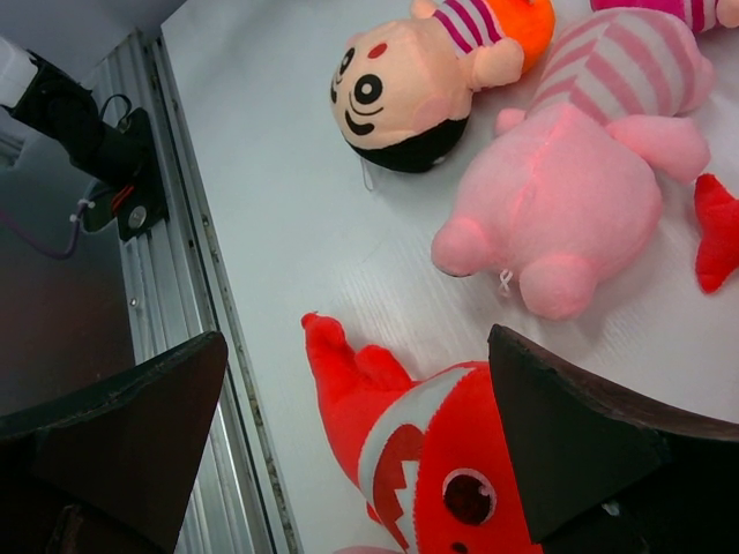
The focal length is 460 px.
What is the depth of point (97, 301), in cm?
52.2
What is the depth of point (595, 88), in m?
0.255
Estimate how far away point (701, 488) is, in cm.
5.3
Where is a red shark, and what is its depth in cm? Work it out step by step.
Pixel: (717, 208)
Edge pixels: (717, 178), (717, 290)
Apparent size = 290 - 178 = 112 px
Actual size ≈ 6.4 cm
Distance from the camera = focal length × actual size / apparent size = 460 × 6.4 / 112 = 26.3 cm
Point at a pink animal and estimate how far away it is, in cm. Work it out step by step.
Pixel: (558, 208)
Edge pixels: (501, 273), (687, 28)
Apparent size = √((687 - 501)² + (273 - 28)²) = 308 px
Actual size ≈ 17.0 cm
Distance from the camera = focal length × actual size / apparent size = 460 × 17.0 / 308 = 25.4 cm
